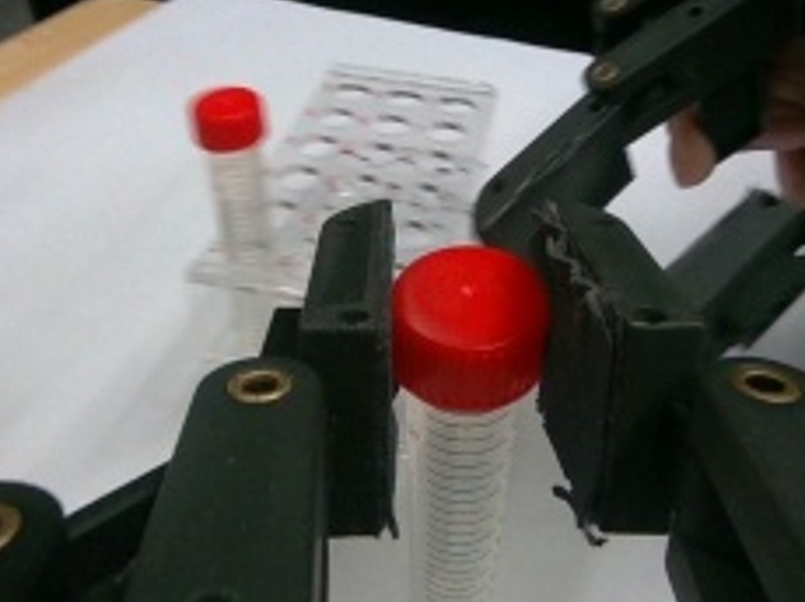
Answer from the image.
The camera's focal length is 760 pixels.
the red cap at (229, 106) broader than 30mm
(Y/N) N
